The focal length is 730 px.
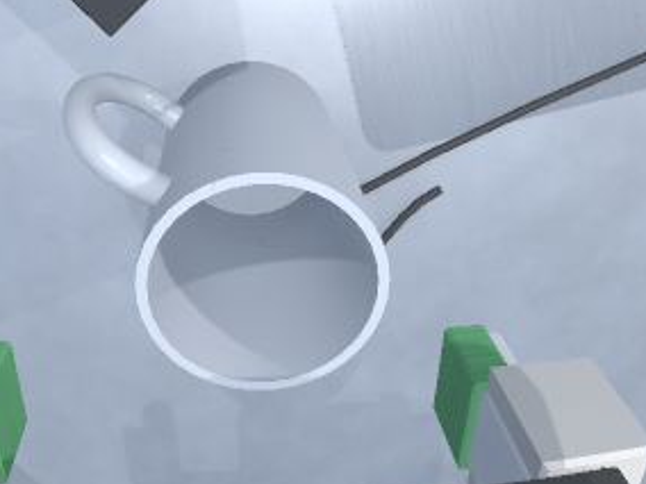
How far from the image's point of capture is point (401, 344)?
344 millimetres

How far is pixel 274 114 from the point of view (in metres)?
0.215

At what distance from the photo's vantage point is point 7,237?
0.963ft

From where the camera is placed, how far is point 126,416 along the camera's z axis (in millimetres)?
346

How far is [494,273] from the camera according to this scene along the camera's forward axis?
0.331 meters
